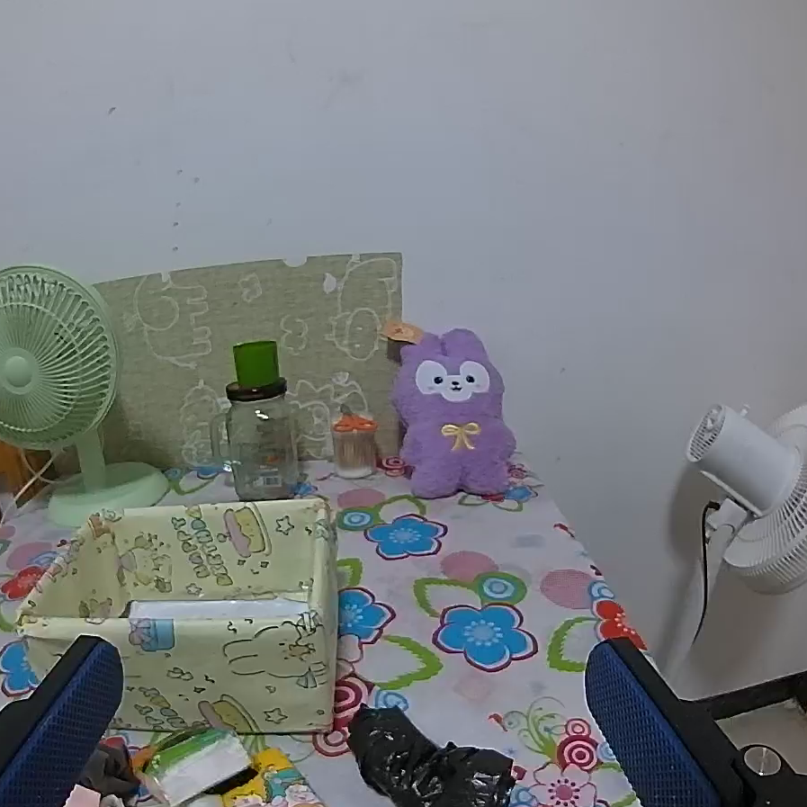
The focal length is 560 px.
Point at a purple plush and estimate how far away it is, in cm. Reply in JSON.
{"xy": [446, 396], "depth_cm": 64.6}
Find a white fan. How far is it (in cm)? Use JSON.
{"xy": [796, 480], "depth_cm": 56.9}
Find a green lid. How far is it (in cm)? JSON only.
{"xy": [256, 359], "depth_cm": 61.2}
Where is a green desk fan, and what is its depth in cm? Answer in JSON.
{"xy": [36, 351], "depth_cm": 50.4}
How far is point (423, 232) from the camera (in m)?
0.674
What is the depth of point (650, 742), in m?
0.078
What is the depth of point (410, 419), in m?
0.668
